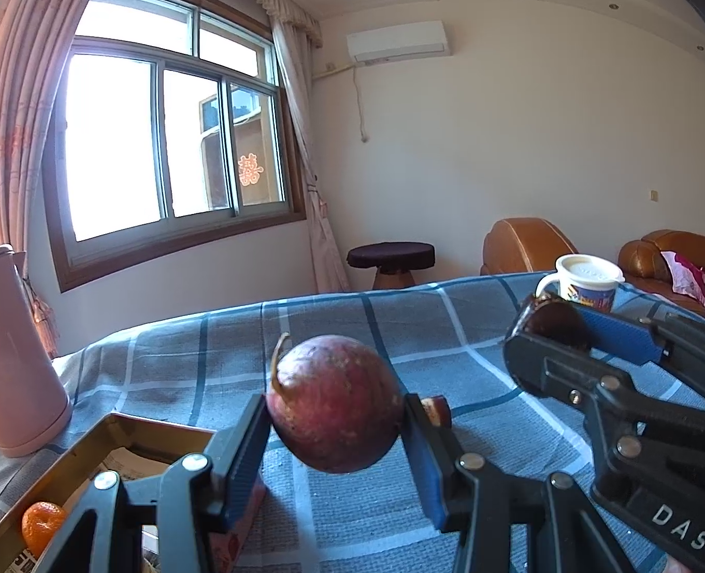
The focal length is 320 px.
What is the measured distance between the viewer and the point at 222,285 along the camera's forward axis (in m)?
1.545

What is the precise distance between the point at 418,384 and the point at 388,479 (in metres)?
0.126

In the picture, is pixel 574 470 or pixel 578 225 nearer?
pixel 574 470

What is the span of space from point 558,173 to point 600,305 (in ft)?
7.566

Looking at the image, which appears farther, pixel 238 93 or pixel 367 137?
pixel 367 137

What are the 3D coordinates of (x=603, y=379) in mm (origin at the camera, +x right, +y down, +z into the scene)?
(77, 25, 71)

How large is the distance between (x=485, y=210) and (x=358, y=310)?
2212mm

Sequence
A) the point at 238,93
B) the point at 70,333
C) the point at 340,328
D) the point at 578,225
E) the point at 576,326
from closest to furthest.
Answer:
the point at 576,326, the point at 340,328, the point at 70,333, the point at 238,93, the point at 578,225

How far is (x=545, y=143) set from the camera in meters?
1.939

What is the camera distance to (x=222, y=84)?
60.34 inches

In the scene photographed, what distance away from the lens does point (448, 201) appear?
2.324m

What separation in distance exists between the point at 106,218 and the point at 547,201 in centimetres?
275.8

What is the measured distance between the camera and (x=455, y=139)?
2.169 m

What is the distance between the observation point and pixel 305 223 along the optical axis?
2.389m

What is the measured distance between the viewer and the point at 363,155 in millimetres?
2419

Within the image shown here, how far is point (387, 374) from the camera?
0.341ft

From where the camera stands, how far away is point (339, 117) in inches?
93.50

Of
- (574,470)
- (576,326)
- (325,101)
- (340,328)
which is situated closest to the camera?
(576,326)

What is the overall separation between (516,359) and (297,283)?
2214 millimetres

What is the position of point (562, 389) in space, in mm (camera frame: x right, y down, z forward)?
(70, 31, 83)

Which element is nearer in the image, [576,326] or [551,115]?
[576,326]

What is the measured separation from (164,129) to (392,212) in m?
1.768

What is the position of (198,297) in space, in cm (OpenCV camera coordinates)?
(-72.7, 4.0, 137.0)
